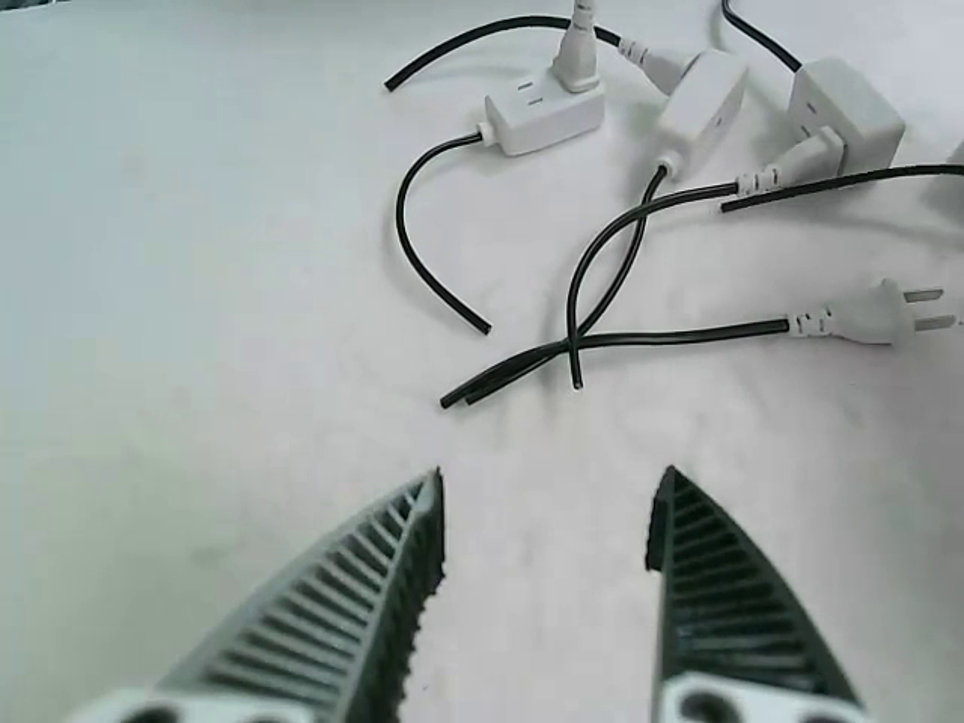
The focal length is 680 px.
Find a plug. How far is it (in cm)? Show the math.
Position in the image: (875, 315)
Edge pixels: (861, 292), (879, 343)
Apparent size = sqrt((879 - 861)**2 + (343 - 292)**2) = 54 px
Actual size ~ 1.9 cm
Distance from the camera = focal length * actual size / apparent size = 680 * 1.9 / 54 = 23.9 cm
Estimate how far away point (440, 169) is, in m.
0.31
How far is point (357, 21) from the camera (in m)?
0.38
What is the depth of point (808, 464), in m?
0.22
